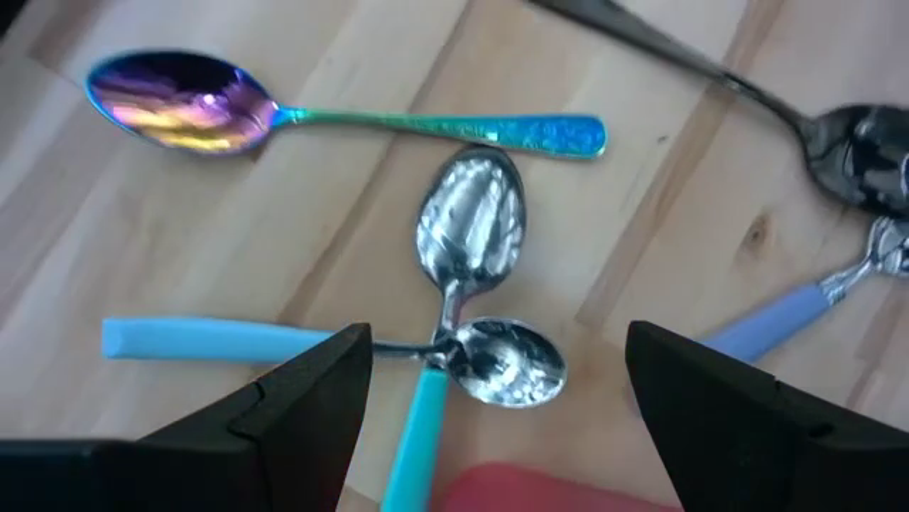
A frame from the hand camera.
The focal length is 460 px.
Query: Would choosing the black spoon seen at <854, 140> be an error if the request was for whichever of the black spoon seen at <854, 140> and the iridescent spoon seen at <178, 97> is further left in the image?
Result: yes
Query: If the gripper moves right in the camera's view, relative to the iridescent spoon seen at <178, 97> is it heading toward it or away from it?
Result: away from it
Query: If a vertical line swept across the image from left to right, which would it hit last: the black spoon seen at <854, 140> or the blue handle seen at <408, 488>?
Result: the black spoon
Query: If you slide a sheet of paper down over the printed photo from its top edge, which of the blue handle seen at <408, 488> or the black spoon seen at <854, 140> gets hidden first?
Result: the black spoon
